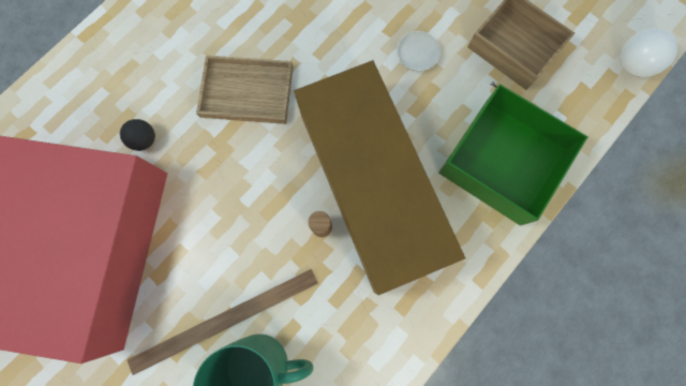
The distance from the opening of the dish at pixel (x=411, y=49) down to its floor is 0.008 metres.
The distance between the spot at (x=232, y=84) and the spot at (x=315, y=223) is 0.228 metres.
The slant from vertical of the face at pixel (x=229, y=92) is 90°.
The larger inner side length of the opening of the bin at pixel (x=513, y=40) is 0.090 metres.
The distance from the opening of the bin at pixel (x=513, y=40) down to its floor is 0.029 metres.
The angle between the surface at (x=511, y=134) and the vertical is 90°.
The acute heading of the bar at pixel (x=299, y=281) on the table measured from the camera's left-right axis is 26°.
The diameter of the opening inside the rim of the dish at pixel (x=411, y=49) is 0.055 metres.
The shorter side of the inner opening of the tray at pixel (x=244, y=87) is 0.074 metres.
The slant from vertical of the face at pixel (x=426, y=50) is 90°.
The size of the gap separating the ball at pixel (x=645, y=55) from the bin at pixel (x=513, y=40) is 0.065 metres.
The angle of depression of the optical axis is 78°.
